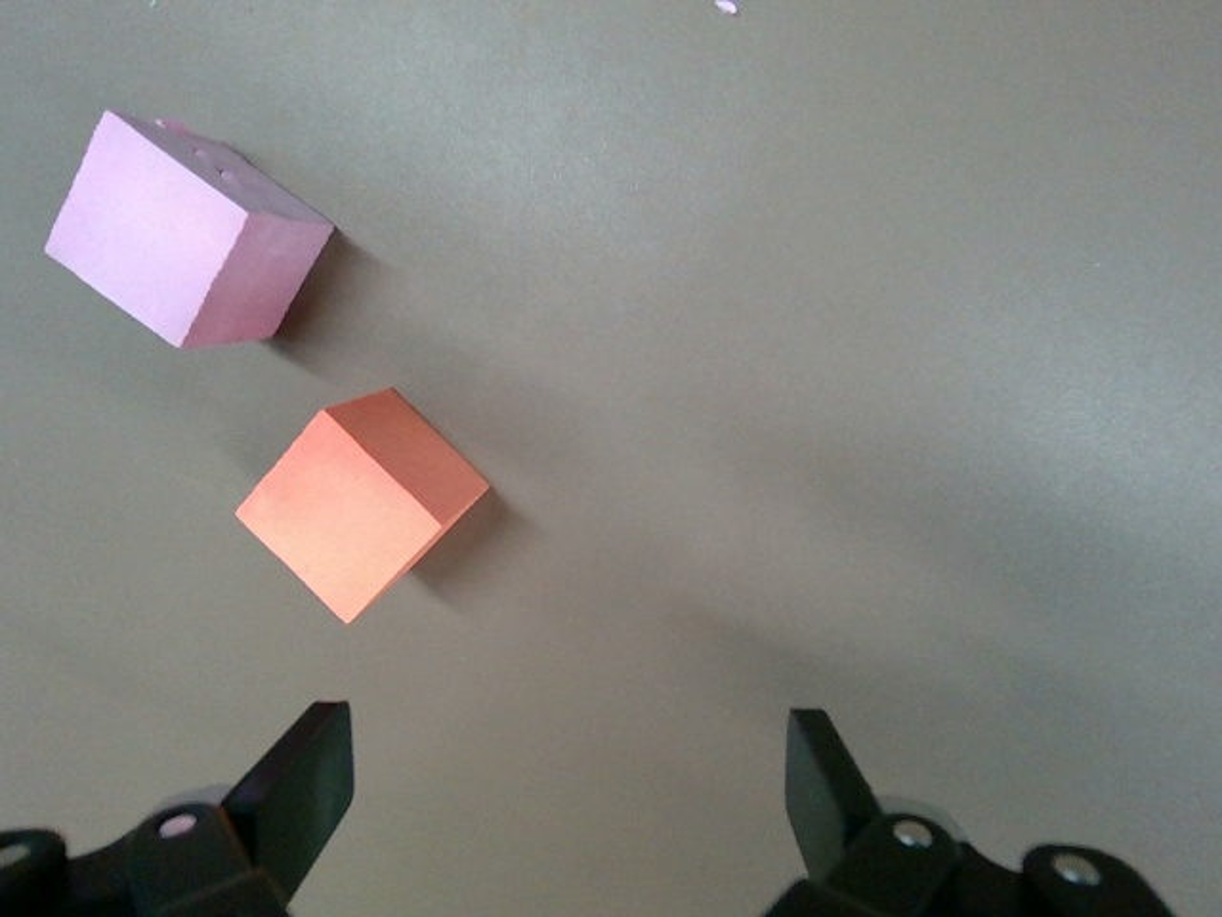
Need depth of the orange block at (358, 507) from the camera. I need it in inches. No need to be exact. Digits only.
11
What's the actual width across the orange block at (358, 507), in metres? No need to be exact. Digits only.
0.08
